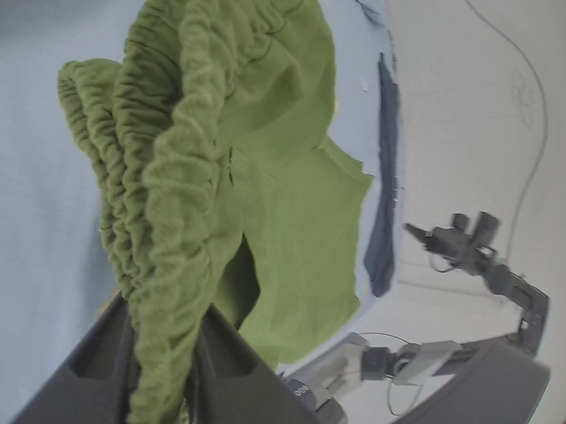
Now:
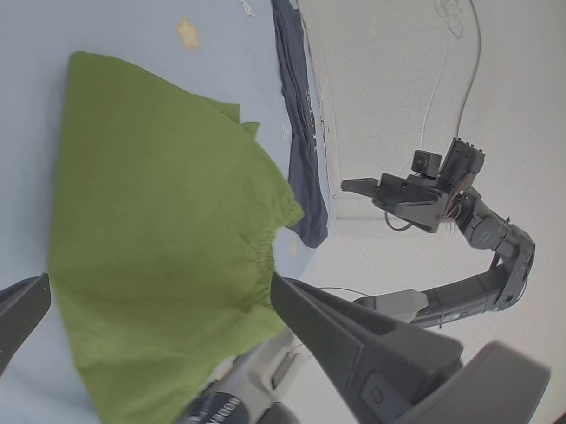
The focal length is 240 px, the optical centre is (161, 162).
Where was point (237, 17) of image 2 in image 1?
[358, 93]
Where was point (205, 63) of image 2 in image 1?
[341, 127]
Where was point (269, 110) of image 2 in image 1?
[369, 168]
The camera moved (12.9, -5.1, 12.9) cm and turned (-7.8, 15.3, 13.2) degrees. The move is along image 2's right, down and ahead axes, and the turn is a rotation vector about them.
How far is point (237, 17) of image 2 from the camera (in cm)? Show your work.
Same point in image 1: (358, 93)
Lens distortion: too large to triangulate
Estimated depth ≈ 35.6 cm
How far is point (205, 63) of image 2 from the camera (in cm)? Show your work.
Same point in image 1: (341, 127)
Lens distortion: too large to triangulate
Estimated depth ≈ 27.5 cm
